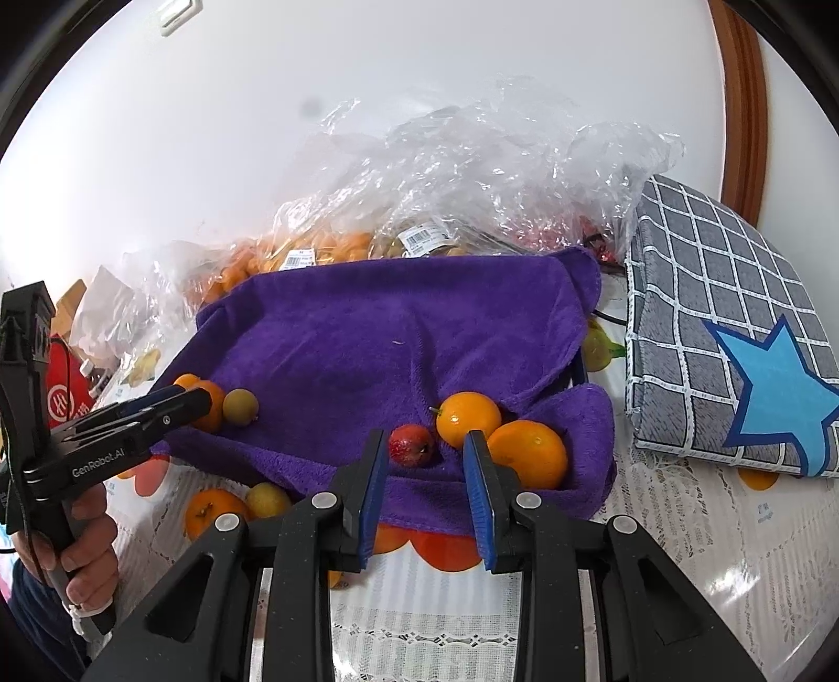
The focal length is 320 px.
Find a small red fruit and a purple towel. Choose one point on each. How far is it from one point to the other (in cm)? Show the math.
Small red fruit: at (409, 444), depth ~ 16.0 cm
Purple towel: at (342, 351), depth ~ 25.3 cm
Offset in the image plane ~ 7.5 cm
Depth offset = 25.3 - 16.0 = 9.3 cm
Total distance = sqrt(offset in the image plane**2 + depth offset**2) = sqrt(7.5**2 + 9.3**2) = 11.9 cm
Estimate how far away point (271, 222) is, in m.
0.421
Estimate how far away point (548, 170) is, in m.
0.246
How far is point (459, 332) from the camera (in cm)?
24.6
